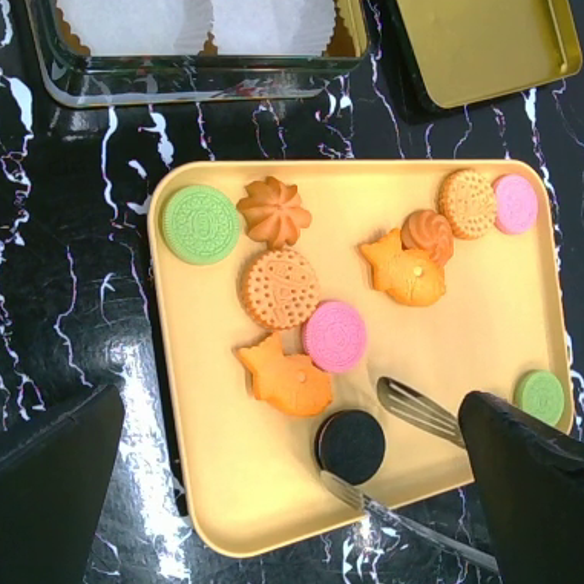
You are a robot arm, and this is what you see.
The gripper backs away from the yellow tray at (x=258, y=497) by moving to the right.
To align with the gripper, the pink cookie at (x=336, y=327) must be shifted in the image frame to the left.
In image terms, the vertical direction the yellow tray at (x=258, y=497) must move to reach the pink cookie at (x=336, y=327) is up.
